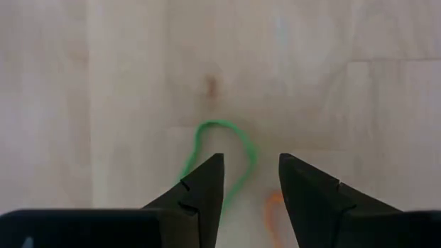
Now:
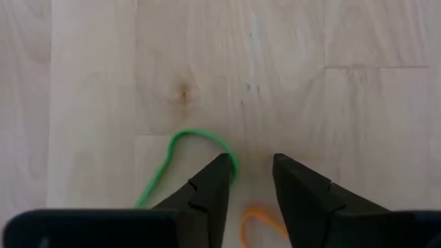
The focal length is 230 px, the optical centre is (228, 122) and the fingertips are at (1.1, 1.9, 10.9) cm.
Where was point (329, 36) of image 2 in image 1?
[351, 32]
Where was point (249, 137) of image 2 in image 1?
[272, 127]
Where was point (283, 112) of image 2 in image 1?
[304, 104]
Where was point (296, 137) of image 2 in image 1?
[317, 128]
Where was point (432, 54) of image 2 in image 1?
out of view
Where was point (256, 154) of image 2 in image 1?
[278, 143]
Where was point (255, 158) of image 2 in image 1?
[277, 147]
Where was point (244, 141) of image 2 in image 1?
[268, 131]
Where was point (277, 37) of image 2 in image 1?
[300, 33]
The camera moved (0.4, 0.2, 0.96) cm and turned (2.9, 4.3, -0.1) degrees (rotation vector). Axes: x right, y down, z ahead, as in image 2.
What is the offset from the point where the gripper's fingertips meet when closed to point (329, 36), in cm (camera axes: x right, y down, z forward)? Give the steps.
Same point in image 1: (351, 32)
Lens distortion: small, but the shift is too small to rely on once the turn is undone
Depth ≈ 11.0 cm
Right of the camera = (x - centre x) * depth / focal length = (329 - 228) * 11.0 / 230 = 4.8 cm
Down from the camera = (y - centre y) * depth / focal length = (36 - 122) * 11.0 / 230 = -4.1 cm
From the fingertips = (right, down, depth) - fingertips = (4.8, -4.1, 11.0) - (1.1, 1.9, 10.9) = (3.7, -6.0, 0.1) cm
Would the fingertips close on that exact spot? no
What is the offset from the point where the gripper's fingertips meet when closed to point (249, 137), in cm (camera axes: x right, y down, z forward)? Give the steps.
Same point in image 1: (272, 127)
Lens distortion: small
Without the rotation = (272, 127) rotated by (-2.9, -4.3, 0.1) degrees = (254, 139)
Parallax in x = 254 - 249 = 5 px, too small to triangulate
Depth ≈ 11.3 cm
Right of the camera = (x - centre x) * depth / focal length = (249 - 228) * 11.3 / 230 = 1.0 cm
Down from the camera = (y - centre y) * depth / focal length = (137 - 122) * 11.3 / 230 = 0.7 cm
From the fingertips = (right, down, depth) - fingertips = (1.0, 0.7, 11.3) - (1.1, 1.9, 10.9) = (-0.1, -1.2, 0.4) cm
Would the fingertips close on that exact spot? maybe
